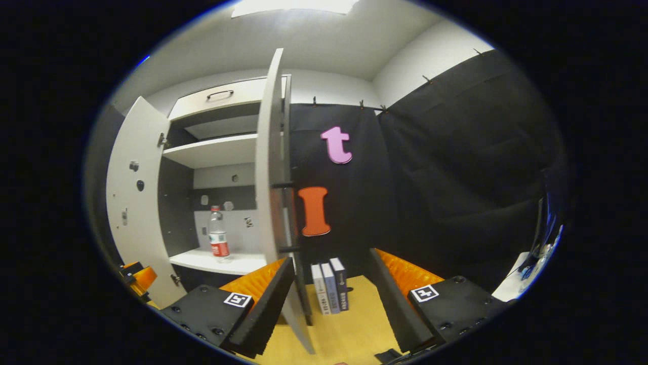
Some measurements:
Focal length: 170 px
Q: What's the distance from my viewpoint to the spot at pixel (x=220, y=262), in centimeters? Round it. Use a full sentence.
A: In camera coordinates, the spot at pixel (x=220, y=262) has a depth of 43 centimeters.
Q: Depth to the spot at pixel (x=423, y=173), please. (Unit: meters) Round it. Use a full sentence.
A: The z-distance from the camera to the spot at pixel (x=423, y=173) is 0.79 meters.
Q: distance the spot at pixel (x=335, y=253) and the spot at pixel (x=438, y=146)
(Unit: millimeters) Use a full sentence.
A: The direct distance between the spot at pixel (x=335, y=253) and the spot at pixel (x=438, y=146) works out to 886 millimeters.
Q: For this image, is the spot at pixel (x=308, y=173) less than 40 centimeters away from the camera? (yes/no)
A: No
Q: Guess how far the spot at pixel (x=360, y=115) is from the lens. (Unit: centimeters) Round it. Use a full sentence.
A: The spot at pixel (x=360, y=115) appears at a camera distance of 102 centimeters.
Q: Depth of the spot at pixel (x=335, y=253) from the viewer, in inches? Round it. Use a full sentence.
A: Seen from the camera, the spot at pixel (x=335, y=253) lies at a depth of 33 inches.
